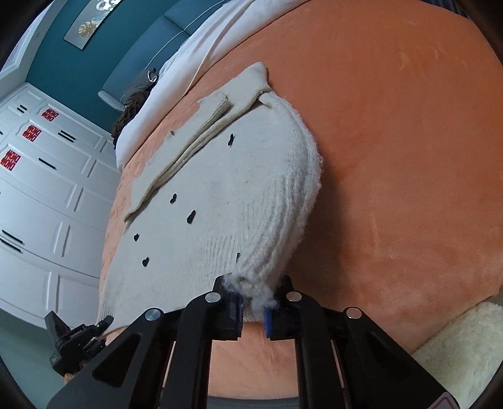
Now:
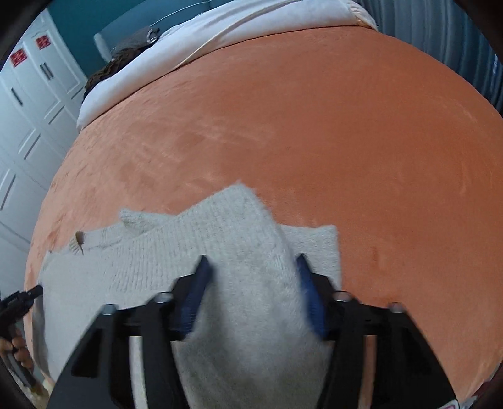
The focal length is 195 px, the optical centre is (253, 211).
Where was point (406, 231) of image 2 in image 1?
[357, 108]
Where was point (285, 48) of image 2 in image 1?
[261, 44]
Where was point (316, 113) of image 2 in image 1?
[288, 77]
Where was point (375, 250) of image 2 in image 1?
[337, 124]
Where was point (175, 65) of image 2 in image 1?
[185, 91]
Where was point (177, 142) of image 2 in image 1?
hidden
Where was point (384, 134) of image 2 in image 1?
[334, 67]
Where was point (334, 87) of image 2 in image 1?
[298, 56]
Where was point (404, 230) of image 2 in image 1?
[355, 108]
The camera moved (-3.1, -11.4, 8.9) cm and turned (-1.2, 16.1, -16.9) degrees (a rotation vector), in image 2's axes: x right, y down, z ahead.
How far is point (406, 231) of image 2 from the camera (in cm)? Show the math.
Match in image 1: (357, 108)
Lens distortion: too large to triangulate
Depth: about 13.2 cm
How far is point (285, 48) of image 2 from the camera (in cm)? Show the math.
Match in image 1: (261, 44)
Lens distortion: too large to triangulate
Depth: about 41.8 cm
